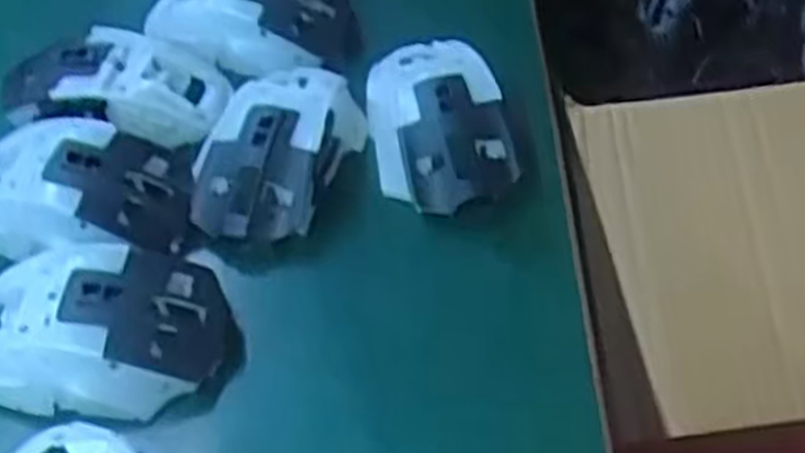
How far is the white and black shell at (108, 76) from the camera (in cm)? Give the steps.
Endpoints: (12, 69), (224, 107)
Real size ≈ 11.3 cm
Size in pixels = √((224 − 12)² + (107 − 69)²) = 215 px
Focal length ≈ 1000 px
Distance = focal length × real size / size in pixels = 1000 × 11.3 / 215 = 52.6 cm
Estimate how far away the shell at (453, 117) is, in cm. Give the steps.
Endpoints: (444, 39), (443, 216)
Real size ≈ 8.8 cm
Size in pixels = √((444 − 443)² + (216 − 39)²) = 177 px
Distance = focal length × real size / size in pixels = 1000 × 8.8 / 177 = 49.7 cm
